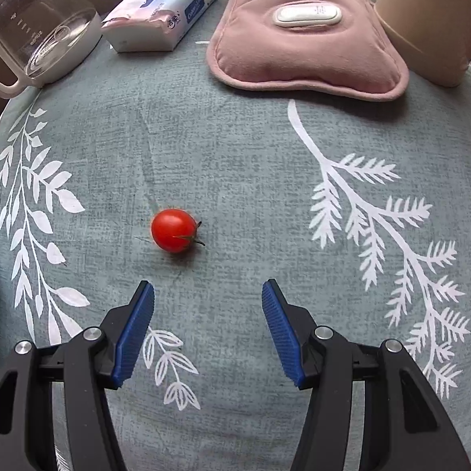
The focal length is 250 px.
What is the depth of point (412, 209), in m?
0.13
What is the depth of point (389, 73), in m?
0.12
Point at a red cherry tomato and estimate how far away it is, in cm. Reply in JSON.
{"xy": [173, 227], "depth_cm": 14.7}
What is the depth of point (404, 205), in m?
0.13
